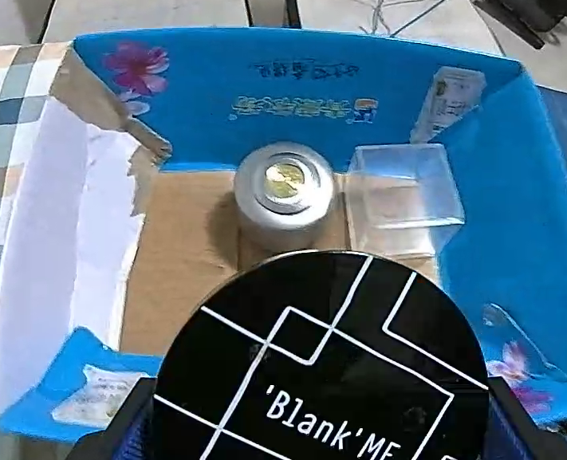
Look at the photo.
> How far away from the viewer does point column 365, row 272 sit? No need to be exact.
Roughly 10 centimetres
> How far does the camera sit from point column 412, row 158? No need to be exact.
Roughly 33 centimetres
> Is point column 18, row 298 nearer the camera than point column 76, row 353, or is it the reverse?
Point column 18, row 298
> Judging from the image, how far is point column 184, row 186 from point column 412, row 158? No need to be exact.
Roughly 18 centimetres
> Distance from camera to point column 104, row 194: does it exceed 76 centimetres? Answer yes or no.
No
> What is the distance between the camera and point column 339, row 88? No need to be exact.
Roughly 35 centimetres
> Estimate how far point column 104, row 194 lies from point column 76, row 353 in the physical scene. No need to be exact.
Roughly 12 centimetres
